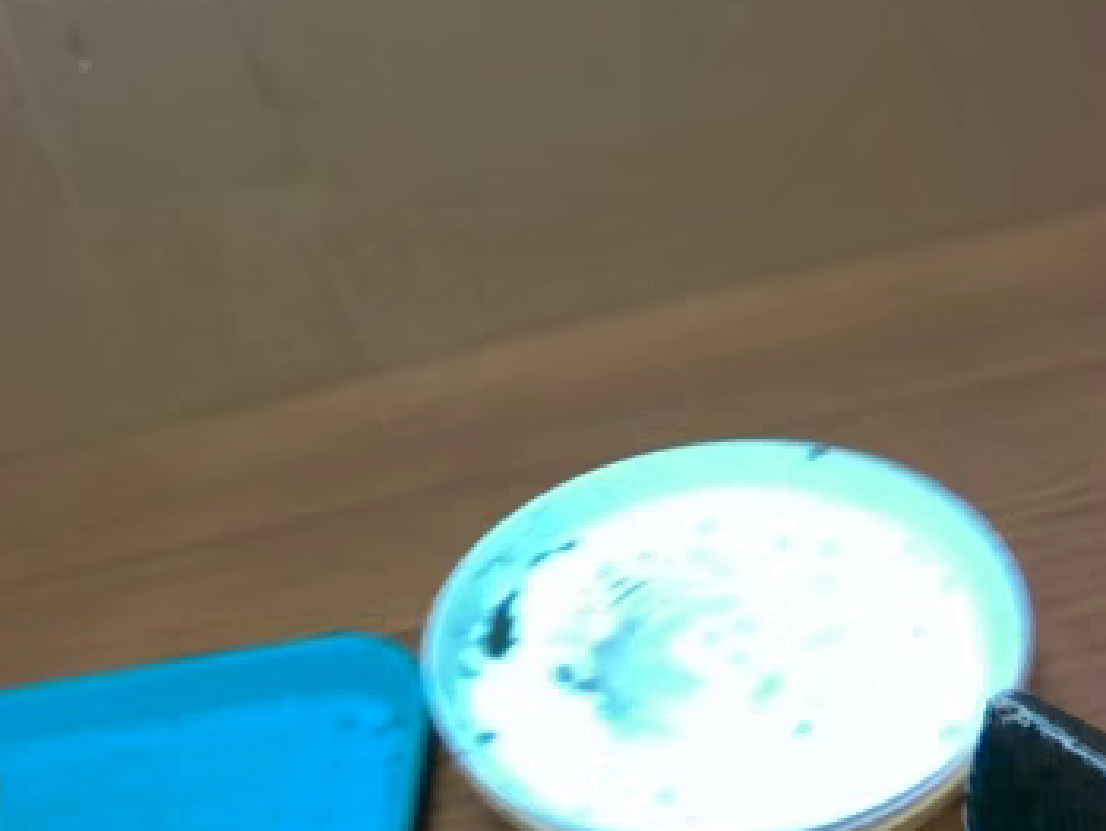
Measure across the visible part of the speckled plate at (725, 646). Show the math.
Real span: about 17.9 cm
Edges: (429, 688), (1030, 637)
Span in the image = sqrt((1030 - 429)^2 + (688 - 637)^2) = 603 px
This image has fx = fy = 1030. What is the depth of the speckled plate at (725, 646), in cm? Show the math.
Distance = focal length * real span / span in the image = 1030 * 17.9 / 603 = 30.6 cm
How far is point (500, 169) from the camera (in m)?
0.592
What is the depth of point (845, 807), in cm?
27.1
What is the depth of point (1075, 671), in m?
0.303
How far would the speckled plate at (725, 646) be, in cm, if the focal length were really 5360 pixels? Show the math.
Distance = focal length * real span / span in the image = 5360 * 17.9 / 603 = 159.1 cm
